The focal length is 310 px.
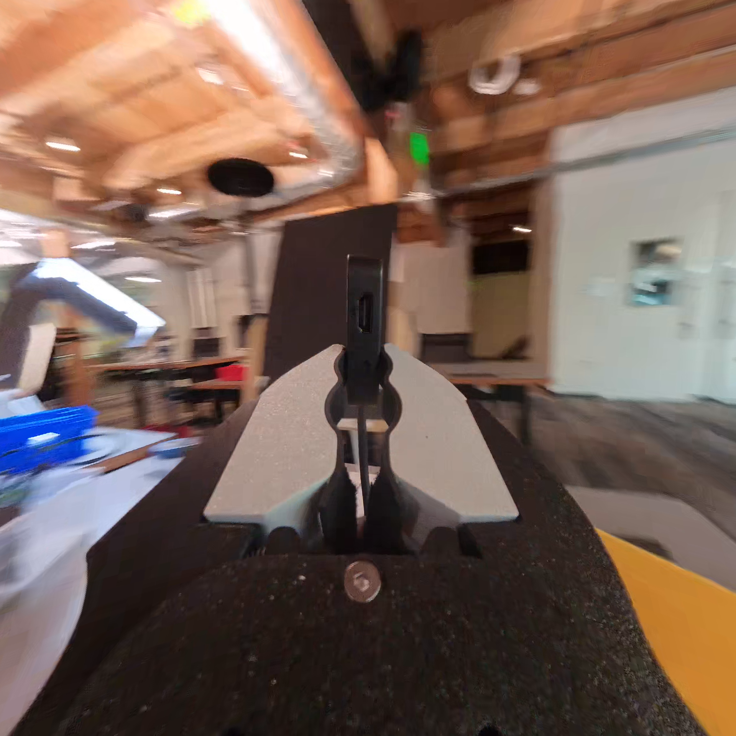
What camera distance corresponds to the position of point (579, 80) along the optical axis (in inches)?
124.03

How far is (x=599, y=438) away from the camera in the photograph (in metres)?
2.70

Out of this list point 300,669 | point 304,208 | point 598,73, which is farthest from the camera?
point 304,208

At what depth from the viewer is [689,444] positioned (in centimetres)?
248.8

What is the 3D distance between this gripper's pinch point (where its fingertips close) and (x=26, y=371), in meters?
1.30

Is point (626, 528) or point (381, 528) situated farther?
point (626, 528)

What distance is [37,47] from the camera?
235.7cm

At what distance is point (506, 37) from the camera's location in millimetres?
2376

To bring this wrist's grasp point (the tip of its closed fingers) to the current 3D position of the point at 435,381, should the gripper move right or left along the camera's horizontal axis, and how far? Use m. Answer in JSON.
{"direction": "right", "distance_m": 0.025}

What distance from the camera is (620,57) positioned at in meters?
2.89

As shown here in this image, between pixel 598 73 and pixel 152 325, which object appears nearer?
pixel 152 325

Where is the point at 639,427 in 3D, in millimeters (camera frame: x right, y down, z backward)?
(2562, 558, -2908)

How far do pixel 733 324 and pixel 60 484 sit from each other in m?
5.61

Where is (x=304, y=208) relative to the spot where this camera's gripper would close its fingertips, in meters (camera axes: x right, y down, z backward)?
(-1.028, -2.562, -4.839)

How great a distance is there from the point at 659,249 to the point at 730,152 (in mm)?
1091

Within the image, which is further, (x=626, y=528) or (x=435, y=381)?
(x=626, y=528)

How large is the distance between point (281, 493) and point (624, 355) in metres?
5.05

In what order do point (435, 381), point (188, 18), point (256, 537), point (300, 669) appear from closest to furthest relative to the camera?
point (300, 669), point (256, 537), point (435, 381), point (188, 18)

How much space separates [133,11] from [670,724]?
346.8 centimetres

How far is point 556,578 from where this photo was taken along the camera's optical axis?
0.179ft

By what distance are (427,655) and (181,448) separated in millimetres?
884

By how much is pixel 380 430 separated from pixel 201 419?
126.75 inches

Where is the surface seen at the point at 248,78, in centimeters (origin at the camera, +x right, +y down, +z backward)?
(-111.5, -269.3, -287.5)

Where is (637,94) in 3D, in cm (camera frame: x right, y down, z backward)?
(272.2, -276.1, -311.7)

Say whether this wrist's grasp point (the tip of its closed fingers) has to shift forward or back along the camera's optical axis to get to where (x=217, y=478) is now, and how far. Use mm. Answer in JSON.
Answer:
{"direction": "back", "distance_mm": 74}

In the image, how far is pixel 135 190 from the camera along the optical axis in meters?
4.38

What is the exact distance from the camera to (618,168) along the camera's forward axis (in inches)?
144.78
